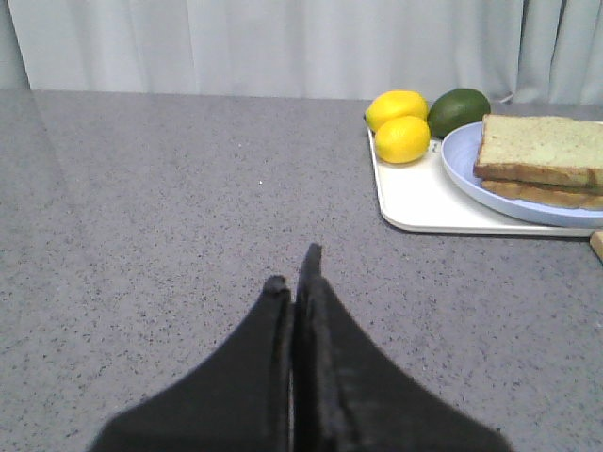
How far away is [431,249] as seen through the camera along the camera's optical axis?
1.476 feet

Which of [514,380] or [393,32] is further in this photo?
[393,32]

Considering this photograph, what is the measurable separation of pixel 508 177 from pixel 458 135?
119 mm

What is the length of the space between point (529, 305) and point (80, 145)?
57.6 cm

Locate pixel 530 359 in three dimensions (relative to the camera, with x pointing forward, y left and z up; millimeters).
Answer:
(344, -169, -114)

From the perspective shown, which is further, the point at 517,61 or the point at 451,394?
the point at 517,61

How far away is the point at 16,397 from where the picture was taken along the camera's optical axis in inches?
12.53

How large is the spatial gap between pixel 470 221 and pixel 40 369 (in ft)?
1.338

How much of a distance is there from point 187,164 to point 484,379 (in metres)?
0.422

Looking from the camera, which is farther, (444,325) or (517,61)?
(517,61)

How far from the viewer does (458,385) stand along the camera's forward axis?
0.326 metres

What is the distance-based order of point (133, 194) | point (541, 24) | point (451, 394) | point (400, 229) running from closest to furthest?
point (451, 394), point (400, 229), point (133, 194), point (541, 24)

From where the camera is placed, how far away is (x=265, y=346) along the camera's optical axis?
84mm

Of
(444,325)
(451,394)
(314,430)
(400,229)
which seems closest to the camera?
(314,430)

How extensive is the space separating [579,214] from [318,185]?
0.887ft

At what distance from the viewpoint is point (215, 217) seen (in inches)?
19.52

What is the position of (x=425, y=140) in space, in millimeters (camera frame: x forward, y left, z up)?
(576, -153, 80)

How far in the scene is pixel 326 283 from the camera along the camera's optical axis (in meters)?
0.115

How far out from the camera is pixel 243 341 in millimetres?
86

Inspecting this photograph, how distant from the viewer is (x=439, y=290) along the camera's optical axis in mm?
403

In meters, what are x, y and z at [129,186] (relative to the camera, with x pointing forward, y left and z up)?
(0.546, 0.203, 0.021)

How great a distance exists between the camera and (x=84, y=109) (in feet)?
2.421

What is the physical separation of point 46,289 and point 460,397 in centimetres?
34.7
